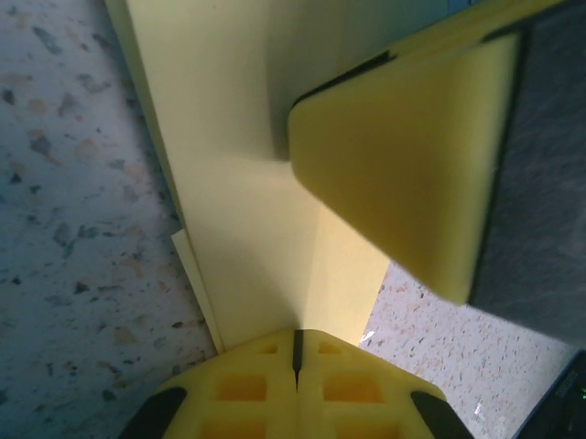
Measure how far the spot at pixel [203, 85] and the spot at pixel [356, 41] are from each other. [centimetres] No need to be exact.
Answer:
4
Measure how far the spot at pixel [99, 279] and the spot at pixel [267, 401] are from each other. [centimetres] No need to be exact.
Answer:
4
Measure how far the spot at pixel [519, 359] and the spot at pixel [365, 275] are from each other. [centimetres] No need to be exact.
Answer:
20
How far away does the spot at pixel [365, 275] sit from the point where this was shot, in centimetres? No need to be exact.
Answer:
11
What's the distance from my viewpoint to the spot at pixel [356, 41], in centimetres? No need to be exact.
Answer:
9
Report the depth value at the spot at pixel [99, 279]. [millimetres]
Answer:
62
